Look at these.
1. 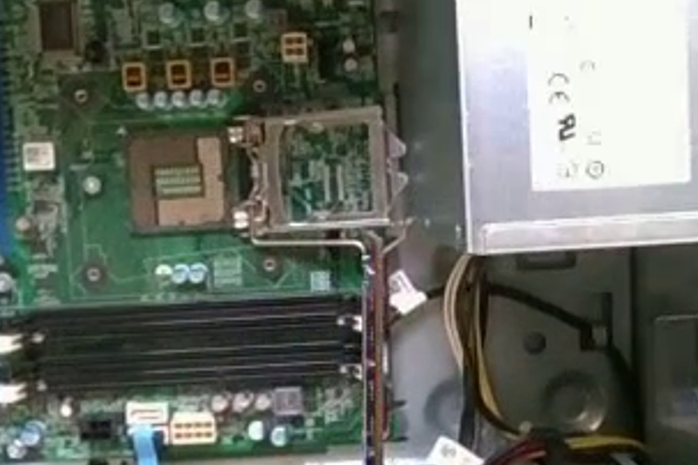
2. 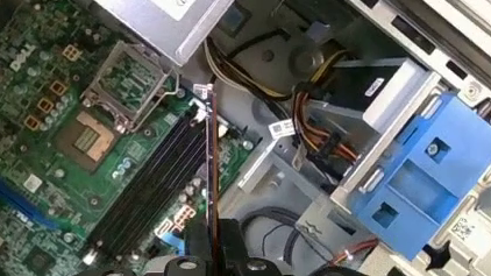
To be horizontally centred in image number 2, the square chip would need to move right.
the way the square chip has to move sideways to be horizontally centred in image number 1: right.
